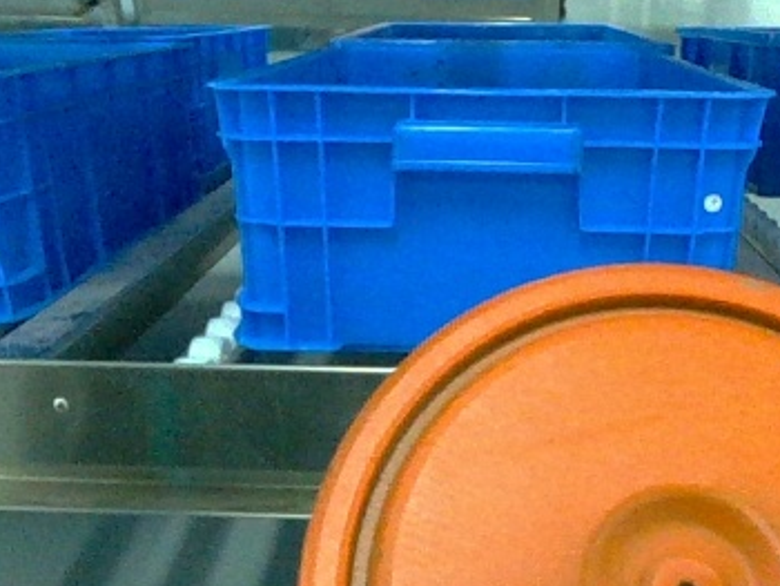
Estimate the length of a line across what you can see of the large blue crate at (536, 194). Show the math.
True size ≈ 29.1 cm
Endpoints: (239, 194), (741, 194)
Apparent size = 741 - 239 = 502 px
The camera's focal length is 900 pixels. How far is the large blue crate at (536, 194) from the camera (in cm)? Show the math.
Depth = focal length · true size / apparent size = 900 · 29.1 / 502 = 52.2 cm
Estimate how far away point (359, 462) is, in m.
0.069
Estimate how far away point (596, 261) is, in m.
0.529
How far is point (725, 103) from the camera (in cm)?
49.0
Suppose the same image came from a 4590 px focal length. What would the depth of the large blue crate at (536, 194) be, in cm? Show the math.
Depth = focal length · true size / apparent size = 4590 · 29.1 / 502 = 266.1 cm
